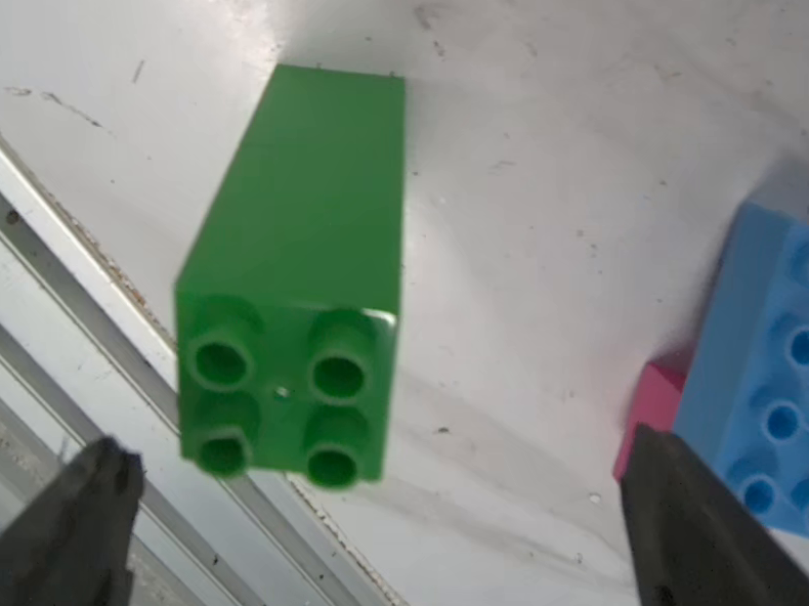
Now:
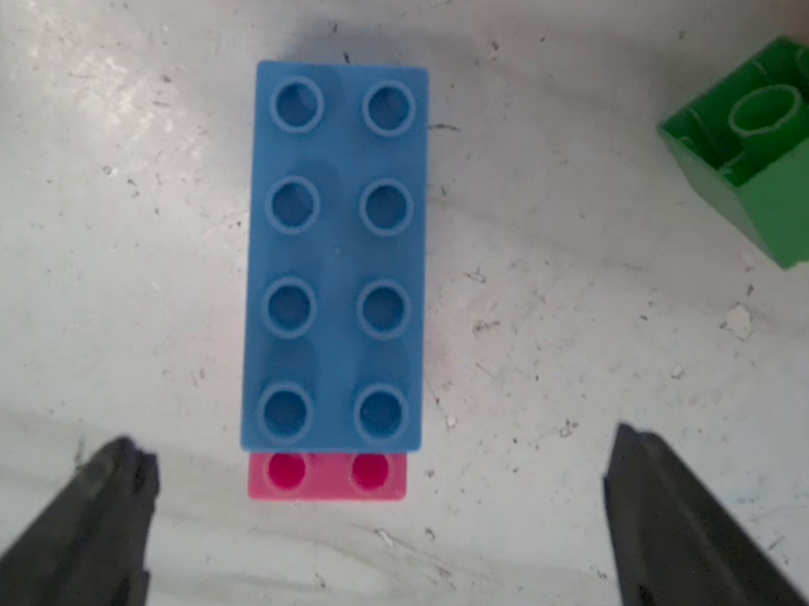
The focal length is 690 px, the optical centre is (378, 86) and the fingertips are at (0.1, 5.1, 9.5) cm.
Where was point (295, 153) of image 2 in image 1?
out of view
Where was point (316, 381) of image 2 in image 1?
[781, 478]
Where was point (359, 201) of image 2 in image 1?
out of view
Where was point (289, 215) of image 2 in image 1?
[801, 354]
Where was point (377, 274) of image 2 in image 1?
out of view
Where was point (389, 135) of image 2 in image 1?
out of view
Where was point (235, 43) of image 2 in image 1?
[732, 174]
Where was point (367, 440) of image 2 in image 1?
out of view
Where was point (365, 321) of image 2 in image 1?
out of view
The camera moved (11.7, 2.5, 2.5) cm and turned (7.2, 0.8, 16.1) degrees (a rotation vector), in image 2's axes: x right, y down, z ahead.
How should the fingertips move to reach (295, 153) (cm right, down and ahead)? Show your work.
Same point in image 1: out of view, so can't triangulate
Estimated depth ≈ 12.0 cm
Right of the camera = (x - centre x) × depth / focal length = (295 - 378) × 12.0 / 690 = -1.4 cm
Down from the camera = (y - centre y) × depth / focal length = (153 - 86) × 12.0 / 690 = 1.2 cm
From the fingertips = (right, down, depth) - fingertips = (-1.4, 1.2, 12.0) - (0.1, 5.1, 9.5) = (-1.5, -3.9, 2.5) cm
Between the fingers? no
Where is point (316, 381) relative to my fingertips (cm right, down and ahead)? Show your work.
Same point in image 1: (781, 478)
Lens distortion: small
Without the rotation = (781, 478) rotated by (-7.2, -0.8, -16.1) degrees = (908, 457)
Disparity in x = 908 - 316 = 592 px
Pixels from centre = 908 - 378 = 530 px
Depth = (focal length × move right - pixels from centre × move ahead) / disparity = (690 × 11.7 - 530 × 2.5) / 592 = (8073 - 1325) / 592 = 6748 / 592 = 11.4 cm
Right of the camera ≈ -1.0 cm
Down from the camera ≈ 4.6 cm
From the fingertips = (right, down, depth) - fingertips = (-1.0, 4.6, 11.4) - (0.1, 5.1, 9.5) = (-1.1, -0.5, 1.9) cm
Between the fingers? no
